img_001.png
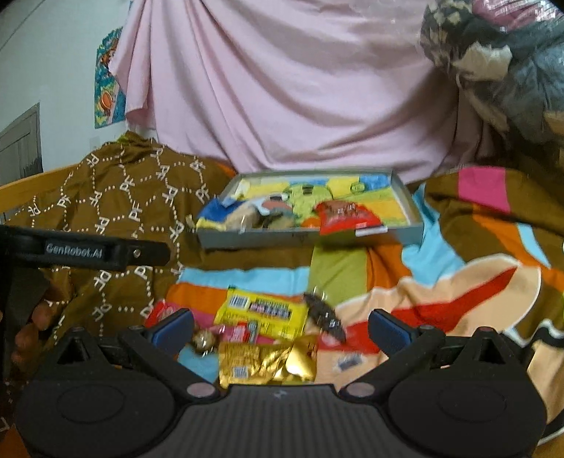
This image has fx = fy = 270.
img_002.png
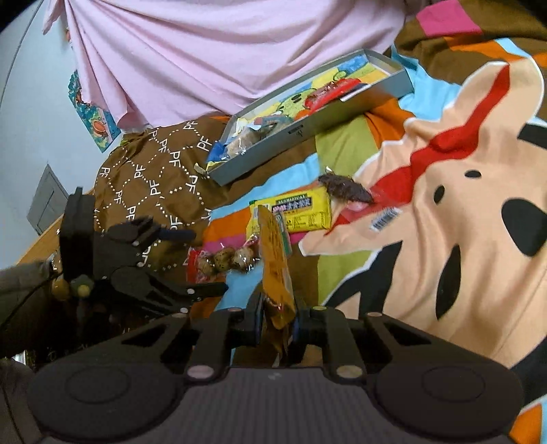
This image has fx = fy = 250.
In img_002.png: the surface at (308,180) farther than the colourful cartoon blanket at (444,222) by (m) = 0.158
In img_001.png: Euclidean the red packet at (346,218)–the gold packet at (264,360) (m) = 0.208
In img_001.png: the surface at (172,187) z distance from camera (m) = 0.446
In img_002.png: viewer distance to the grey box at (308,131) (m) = 0.328
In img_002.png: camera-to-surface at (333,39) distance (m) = 0.415
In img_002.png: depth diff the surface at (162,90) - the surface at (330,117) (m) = 0.240
